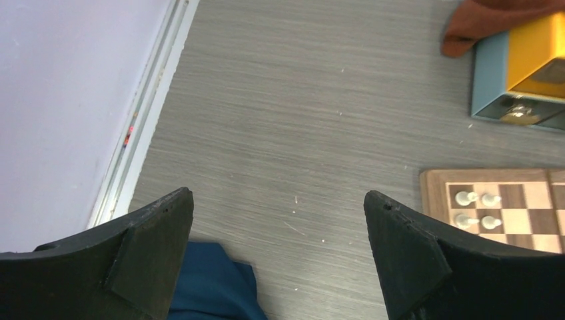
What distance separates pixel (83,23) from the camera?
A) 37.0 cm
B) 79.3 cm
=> A
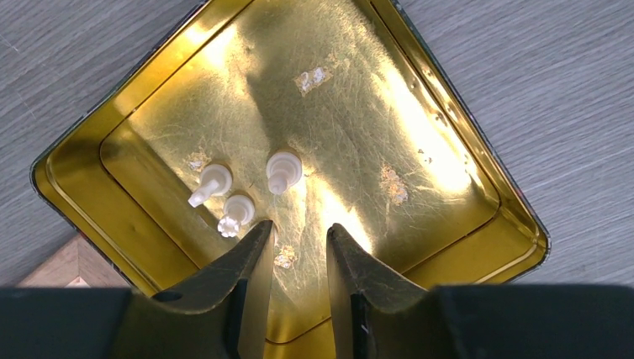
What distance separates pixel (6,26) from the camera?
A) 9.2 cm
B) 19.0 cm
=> B
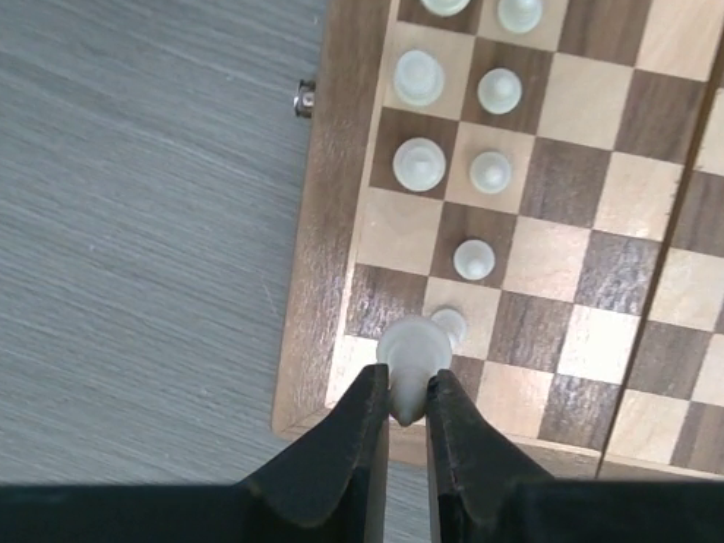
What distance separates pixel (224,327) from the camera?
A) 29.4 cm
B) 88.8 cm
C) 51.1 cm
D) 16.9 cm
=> A
